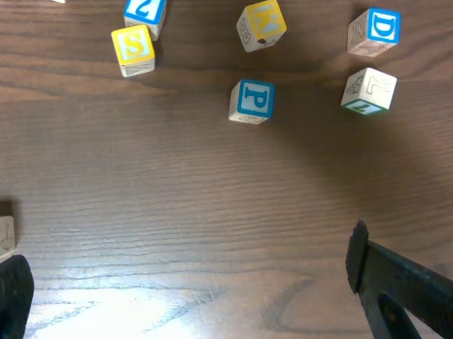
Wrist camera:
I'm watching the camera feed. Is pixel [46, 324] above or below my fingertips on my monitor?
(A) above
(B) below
(B)
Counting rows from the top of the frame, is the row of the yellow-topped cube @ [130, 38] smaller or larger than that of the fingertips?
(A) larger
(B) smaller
(B)
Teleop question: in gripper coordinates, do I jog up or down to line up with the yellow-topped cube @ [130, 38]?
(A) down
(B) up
(B)
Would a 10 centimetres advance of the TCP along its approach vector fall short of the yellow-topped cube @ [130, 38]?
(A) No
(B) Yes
(B)
